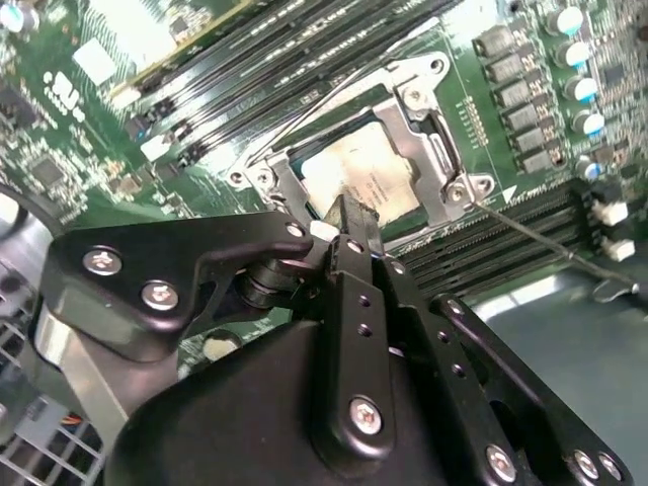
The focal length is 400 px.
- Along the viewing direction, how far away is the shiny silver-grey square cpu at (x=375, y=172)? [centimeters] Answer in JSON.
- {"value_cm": 16.9}
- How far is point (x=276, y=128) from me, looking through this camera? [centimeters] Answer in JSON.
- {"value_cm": 16.7}
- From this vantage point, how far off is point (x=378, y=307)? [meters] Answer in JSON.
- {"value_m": 0.097}
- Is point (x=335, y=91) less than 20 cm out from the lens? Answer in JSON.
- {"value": true}
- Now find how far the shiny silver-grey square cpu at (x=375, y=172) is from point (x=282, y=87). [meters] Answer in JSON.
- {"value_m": 0.051}
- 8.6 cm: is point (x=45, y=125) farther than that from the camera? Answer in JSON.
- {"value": true}
